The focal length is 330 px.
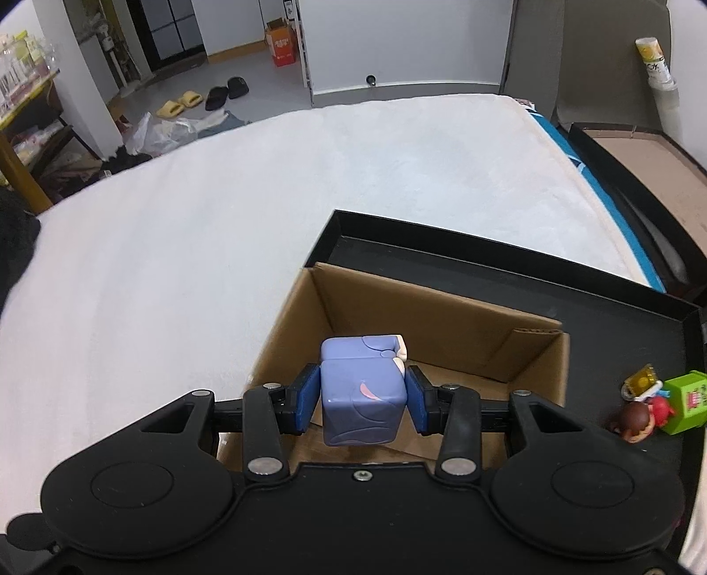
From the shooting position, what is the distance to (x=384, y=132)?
42.8 cm

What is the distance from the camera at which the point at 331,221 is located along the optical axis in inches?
11.93

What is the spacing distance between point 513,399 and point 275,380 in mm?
125

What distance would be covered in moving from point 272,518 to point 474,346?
0.18 m

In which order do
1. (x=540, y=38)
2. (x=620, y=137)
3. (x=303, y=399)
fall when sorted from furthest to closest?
(x=540, y=38) > (x=620, y=137) > (x=303, y=399)

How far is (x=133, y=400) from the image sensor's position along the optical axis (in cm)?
24.8

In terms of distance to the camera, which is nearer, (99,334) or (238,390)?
(238,390)

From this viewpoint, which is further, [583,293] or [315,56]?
[315,56]

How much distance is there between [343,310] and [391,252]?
121mm

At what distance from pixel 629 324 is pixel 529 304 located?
0.396 feet

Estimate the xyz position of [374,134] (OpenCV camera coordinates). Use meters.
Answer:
(0.016, -0.223, 0.428)

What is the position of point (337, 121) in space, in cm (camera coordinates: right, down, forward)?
(-3.8, -25.8, 45.2)

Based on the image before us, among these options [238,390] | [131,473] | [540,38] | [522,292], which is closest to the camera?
[131,473]

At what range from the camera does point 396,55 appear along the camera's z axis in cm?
116.4

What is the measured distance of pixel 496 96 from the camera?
47.2 cm

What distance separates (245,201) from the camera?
0.37m

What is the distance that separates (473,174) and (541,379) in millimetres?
285

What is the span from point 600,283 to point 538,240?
8.6cm

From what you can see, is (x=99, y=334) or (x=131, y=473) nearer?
(x=131, y=473)

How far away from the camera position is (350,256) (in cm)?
31.9

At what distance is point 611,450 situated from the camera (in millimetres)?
50

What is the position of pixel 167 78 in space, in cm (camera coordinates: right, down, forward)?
(-158.8, -173.4, 191.1)

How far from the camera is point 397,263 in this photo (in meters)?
0.31
